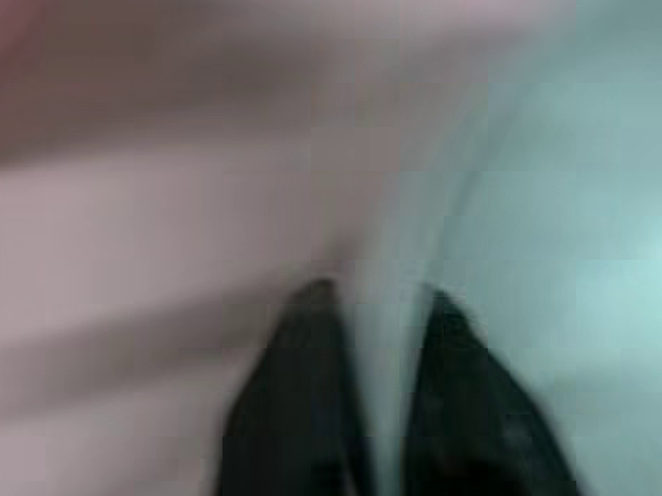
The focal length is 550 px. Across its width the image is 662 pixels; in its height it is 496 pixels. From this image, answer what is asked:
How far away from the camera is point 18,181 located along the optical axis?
0.094m

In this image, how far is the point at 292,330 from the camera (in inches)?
2.78

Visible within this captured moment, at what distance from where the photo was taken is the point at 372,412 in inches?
2.74

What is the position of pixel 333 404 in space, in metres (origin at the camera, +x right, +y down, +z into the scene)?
(0.000, 0.018, 0.063)

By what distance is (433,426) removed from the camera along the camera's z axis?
0.064 m

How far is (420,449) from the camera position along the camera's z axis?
6.4 cm

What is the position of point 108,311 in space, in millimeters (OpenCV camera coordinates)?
(-41, 12, 97)

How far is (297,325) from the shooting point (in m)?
0.071

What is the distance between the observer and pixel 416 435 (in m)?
0.065

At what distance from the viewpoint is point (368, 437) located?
68 millimetres

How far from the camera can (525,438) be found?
0.063 metres
